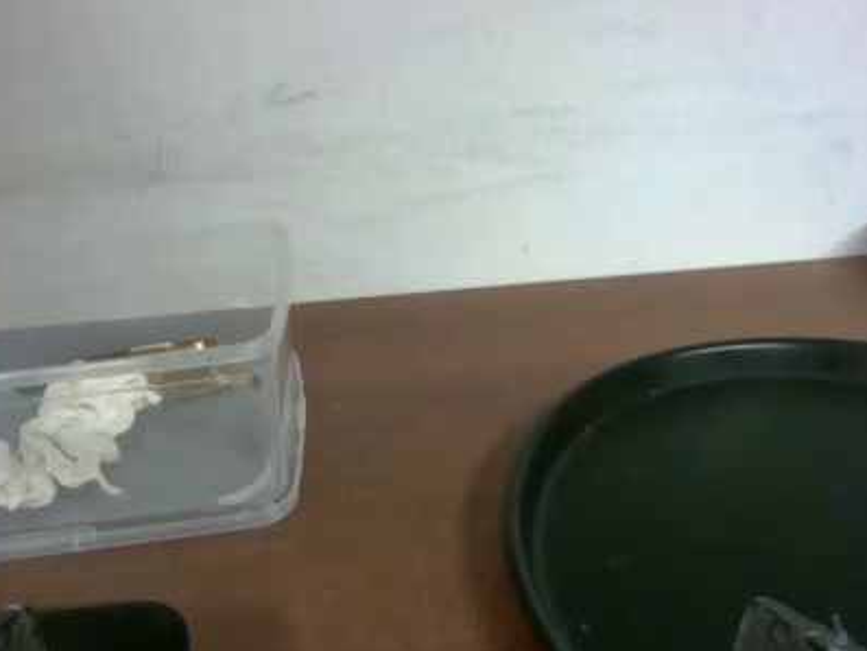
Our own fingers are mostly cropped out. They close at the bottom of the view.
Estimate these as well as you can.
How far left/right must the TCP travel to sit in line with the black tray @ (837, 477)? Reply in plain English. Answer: Something like 237 millimetres to the right.
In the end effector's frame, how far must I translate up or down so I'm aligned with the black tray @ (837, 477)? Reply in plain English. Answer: Go 136 millimetres down.
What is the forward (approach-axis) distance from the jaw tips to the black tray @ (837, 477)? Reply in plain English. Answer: I'd say 248 millimetres.
